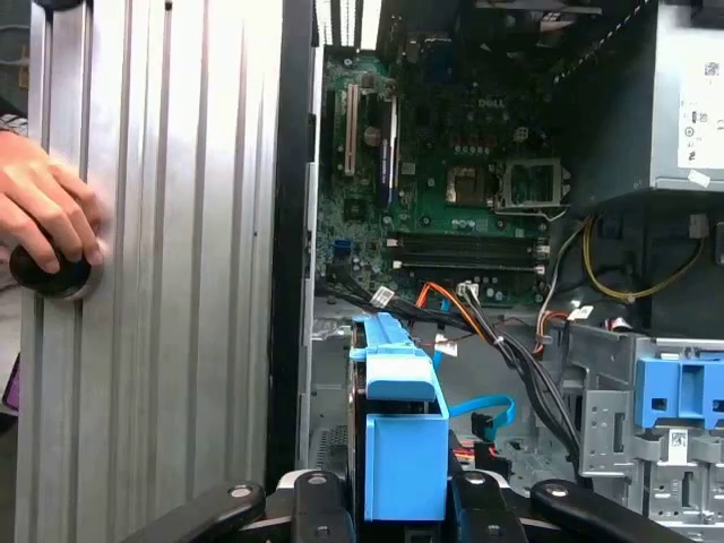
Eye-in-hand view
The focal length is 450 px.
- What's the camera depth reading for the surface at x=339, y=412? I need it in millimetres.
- 461 millimetres
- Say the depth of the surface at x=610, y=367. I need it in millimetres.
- 339 millimetres
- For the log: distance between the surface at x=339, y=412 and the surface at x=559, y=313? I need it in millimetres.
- 238 millimetres
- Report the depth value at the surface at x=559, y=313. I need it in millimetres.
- 429 millimetres
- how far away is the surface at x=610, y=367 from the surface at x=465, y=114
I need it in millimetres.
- 269 millimetres
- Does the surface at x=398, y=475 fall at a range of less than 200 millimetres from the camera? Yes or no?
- yes
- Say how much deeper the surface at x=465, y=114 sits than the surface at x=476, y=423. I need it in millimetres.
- 174 millimetres
